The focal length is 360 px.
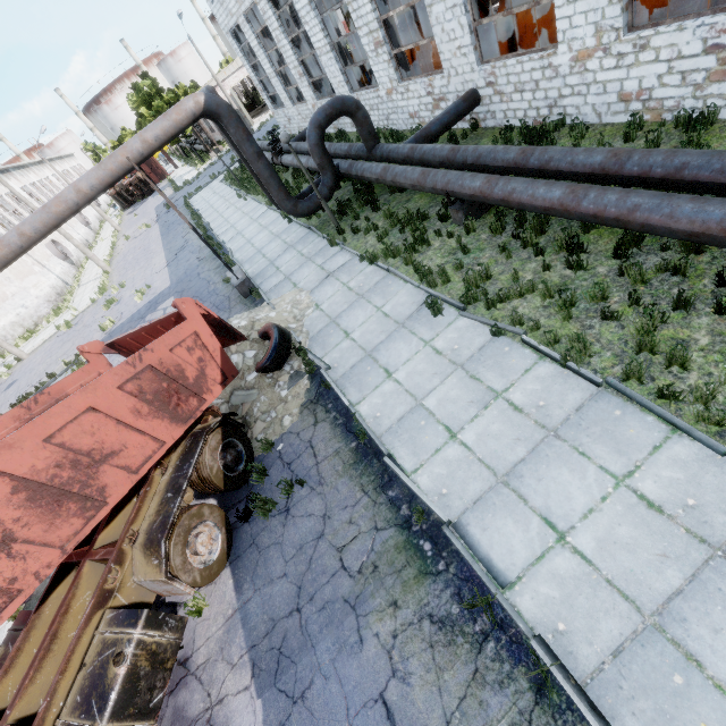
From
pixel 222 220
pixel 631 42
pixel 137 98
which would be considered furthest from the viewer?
pixel 137 98

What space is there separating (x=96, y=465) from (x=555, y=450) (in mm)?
6178

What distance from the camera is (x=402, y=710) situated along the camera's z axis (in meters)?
4.12

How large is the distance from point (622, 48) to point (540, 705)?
11.9 meters

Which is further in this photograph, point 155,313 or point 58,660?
point 155,313

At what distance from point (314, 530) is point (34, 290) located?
3343cm

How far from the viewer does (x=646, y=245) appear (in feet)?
21.2

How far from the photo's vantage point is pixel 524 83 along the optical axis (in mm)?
10383

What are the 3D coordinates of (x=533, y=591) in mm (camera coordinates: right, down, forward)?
(1984, 2656, 4219)

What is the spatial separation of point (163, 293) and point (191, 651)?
54.9ft

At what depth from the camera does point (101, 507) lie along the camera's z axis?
4719 mm

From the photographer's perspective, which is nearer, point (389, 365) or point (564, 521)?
point (564, 521)

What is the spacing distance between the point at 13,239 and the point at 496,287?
12.4m

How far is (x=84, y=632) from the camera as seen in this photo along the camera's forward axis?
487cm

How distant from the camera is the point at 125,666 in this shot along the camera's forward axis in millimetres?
4441

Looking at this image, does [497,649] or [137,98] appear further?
[137,98]

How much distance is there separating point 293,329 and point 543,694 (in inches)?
340

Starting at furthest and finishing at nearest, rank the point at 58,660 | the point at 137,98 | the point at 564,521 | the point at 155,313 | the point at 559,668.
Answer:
1. the point at 137,98
2. the point at 155,313
3. the point at 58,660
4. the point at 564,521
5. the point at 559,668

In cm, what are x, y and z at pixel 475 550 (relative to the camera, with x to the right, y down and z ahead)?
(146, 243, 470)

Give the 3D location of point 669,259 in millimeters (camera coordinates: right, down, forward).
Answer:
(5121, -1732, 6059)

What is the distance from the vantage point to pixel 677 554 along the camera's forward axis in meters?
3.85

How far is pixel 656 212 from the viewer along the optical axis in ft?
17.2

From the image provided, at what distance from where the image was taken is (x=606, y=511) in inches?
172
